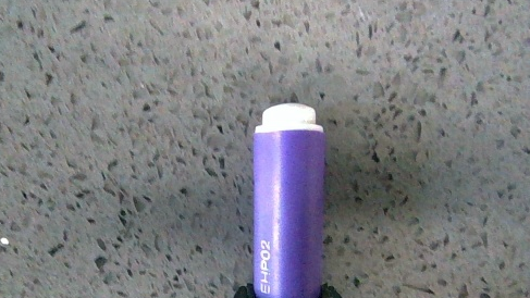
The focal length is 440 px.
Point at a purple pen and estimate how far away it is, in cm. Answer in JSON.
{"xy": [290, 141], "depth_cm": 8.6}
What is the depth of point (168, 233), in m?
0.10
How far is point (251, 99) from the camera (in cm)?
10.2
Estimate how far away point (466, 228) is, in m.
0.10
